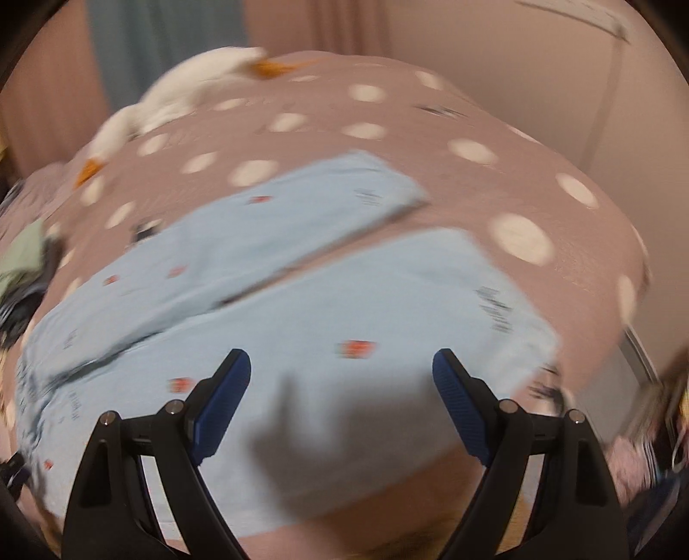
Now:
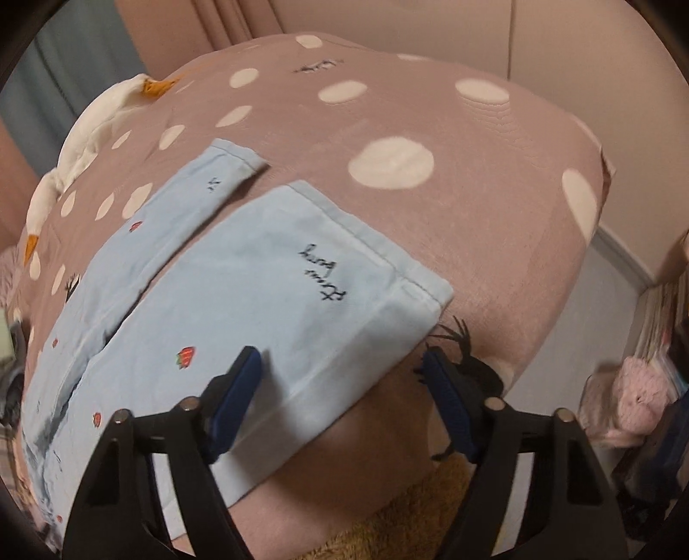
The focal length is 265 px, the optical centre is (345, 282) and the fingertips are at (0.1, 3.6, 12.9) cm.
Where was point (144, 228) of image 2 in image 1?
[276, 207]
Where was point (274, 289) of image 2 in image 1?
[457, 313]
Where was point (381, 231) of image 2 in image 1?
[523, 291]
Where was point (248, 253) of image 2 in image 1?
[431, 277]
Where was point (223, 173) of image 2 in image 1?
[383, 190]
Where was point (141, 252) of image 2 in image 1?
[280, 230]
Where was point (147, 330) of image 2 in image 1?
[299, 312]
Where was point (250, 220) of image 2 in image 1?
[430, 249]
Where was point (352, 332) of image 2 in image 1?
[513, 356]
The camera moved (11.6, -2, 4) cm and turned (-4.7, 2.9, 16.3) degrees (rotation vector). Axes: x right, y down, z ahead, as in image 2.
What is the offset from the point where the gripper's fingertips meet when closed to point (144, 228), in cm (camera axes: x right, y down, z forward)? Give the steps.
In image 1: (276, 207)
Lens distortion: too large to triangulate
Depth by eye ≈ 22.8 cm
Right of the camera ≈ -22.5 cm
Down from the camera ≈ -5.9 cm
From the fingertips = (right, down, depth) - fingertips = (-22.5, -5.9, 22.8) - (0.1, 3.6, 12.9) = (-22.6, -9.5, 9.9) cm
Between the fingers? no
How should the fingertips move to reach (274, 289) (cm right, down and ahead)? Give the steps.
In image 1: (457, 313)
Lens distortion: small
With the camera's turn undone = (457, 313) rotated by (4.7, -2.9, -16.3) degrees = (443, 261)
Disparity in x = 443 - 274 = 169 px
Pixels from centre = 443 - 345 = 98 px
Depth = (focal length × move right - pixels from centre × move ahead) / disparity = (265 × 11.6 - 98 × 4) / 169 = (3074 - 392) / 169 = 2682 / 169 = 15.9 cm
Right of the camera ≈ -4.4 cm
Down from the camera ≈ 0.5 cm
From the fingertips = (right, down, depth) - fingertips = (-4.4, 0.5, 15.9) - (0.1, 3.6, 12.9) = (-4.5, -3.1, 3.0) cm
Between the fingers? no
